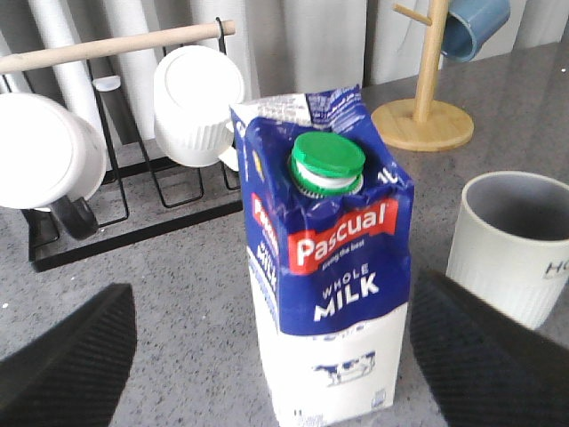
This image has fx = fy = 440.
Operator: In terms of distance from the camera, does the surface at [486, 256] exceed the surface at [348, 388]?
a. Yes
b. No
Robot: a
Operator: Estimate the depth separation of the surface at [541, 234] relative to the surface at [116, 397].
a. 8.9 in
b. 16.8 in
c. 60.0 in
d. 31.7 in
Robot: a
Operator: Depth estimate for the surface at [258, 310], please.
a. 7.5 in
b. 11.0 in
Robot: b
Operator: What distance is the surface at [481, 262] from the camera at?
a. 6.6 in
b. 11.8 in
Robot: b
